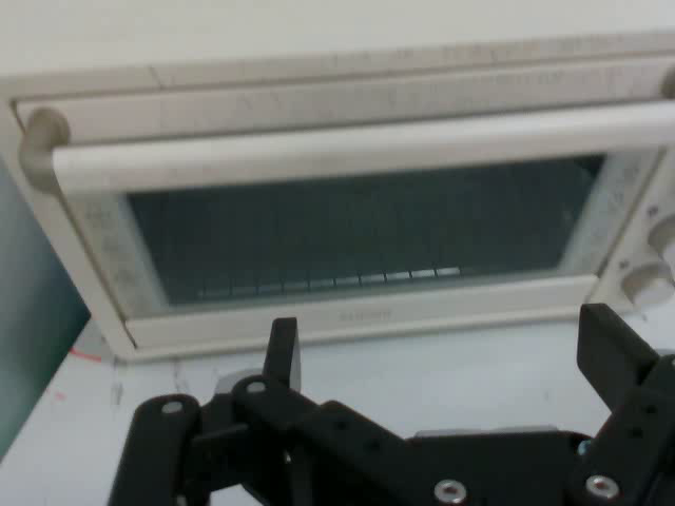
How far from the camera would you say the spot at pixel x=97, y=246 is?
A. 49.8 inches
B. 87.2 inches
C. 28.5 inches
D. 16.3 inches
D
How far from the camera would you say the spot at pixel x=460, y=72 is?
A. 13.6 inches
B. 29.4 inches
A
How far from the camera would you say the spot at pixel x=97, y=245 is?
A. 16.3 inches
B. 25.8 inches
A
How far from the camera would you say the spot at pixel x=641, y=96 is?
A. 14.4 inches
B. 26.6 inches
A
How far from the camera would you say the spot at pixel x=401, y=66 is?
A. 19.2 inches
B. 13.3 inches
B
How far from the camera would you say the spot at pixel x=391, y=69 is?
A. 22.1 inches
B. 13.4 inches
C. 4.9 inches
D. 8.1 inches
B
